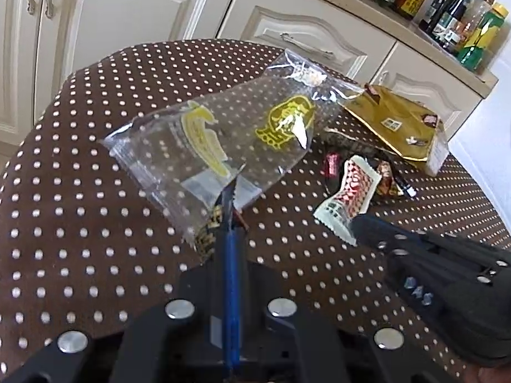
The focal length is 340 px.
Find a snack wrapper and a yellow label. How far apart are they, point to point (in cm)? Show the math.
Snack wrapper: at (251, 132), depth ≈ 25.5 cm
Yellow label: at (291, 117), depth ≈ 27.0 cm
Gap across the image ≈ 3.6 cm
Depth gap = 27.0 - 25.5 = 1.5 cm
Total distance = √(gap across the image² + depth gap²) = √(3.6² + 1.5²) = 3.9 cm
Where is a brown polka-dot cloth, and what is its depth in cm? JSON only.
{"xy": [69, 247], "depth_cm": 14.5}
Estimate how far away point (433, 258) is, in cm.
14.8
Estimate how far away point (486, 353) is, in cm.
9.1
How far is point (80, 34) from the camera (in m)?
0.684
